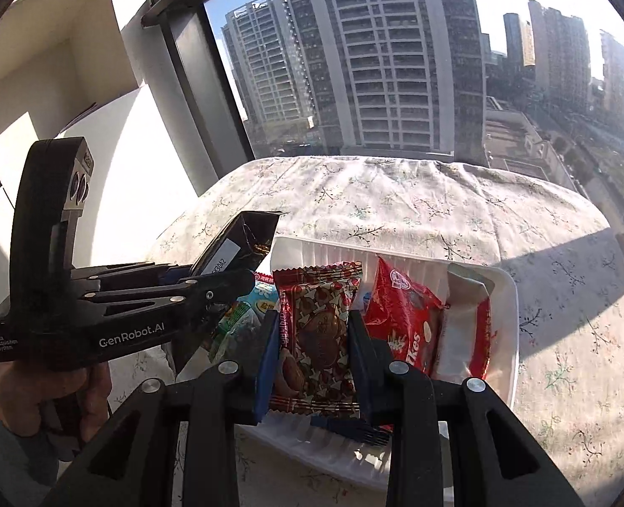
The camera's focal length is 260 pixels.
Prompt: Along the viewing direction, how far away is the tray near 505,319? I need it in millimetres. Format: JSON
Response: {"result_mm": 167}

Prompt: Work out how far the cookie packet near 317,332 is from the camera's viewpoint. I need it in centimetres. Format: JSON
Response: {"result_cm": 11.0}

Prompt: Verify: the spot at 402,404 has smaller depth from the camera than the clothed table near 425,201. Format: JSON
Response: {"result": true}

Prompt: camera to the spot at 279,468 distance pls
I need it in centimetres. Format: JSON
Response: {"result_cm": 14.8}

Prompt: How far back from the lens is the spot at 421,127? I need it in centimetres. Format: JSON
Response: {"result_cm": 42.3}

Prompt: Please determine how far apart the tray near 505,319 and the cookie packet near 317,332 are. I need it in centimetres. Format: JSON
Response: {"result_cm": 16.8}

